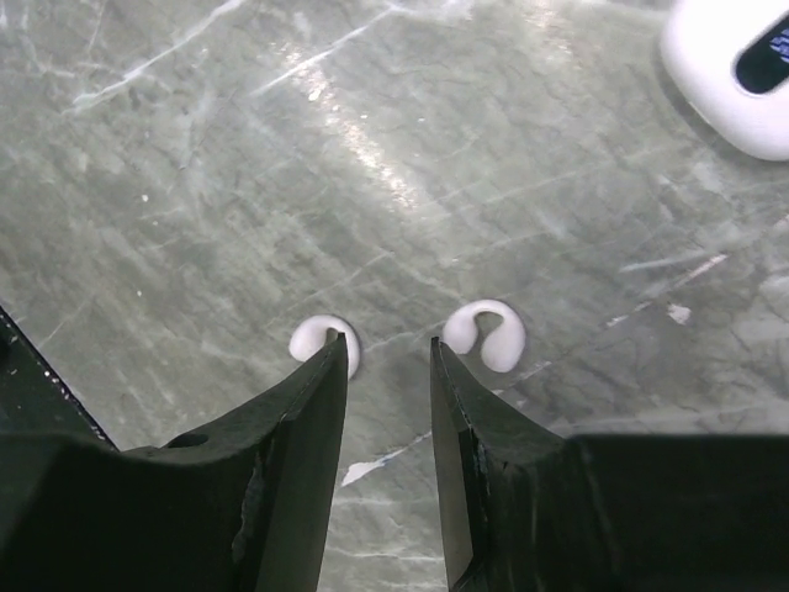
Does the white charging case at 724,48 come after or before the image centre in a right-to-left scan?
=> Before.
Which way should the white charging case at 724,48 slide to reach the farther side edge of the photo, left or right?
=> Left.
